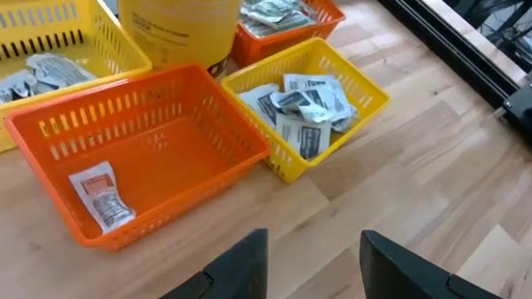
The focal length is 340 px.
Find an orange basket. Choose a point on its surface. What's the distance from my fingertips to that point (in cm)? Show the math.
Where the fingertips would meet: at (313, 249), depth ≈ 11.0 cm
Orange basket: at (157, 123), depth ≈ 31.6 cm
Ahead = object depth - fingertip depth = 31.6 - 11.0 = 20.6 cm
Right of the fingertips ≈ -12.8 cm
Down from the fingertips ≈ -8.2 cm
Straight-line distance = √(ahead² + right² + down²) = √(20.6² + (-12.8)² + (-8.2)²) = 25.6 cm
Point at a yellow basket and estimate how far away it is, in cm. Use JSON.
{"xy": [2, 30], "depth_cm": 28.4}
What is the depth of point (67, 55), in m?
0.324
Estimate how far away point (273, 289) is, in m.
0.277
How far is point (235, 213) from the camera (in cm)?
30.1
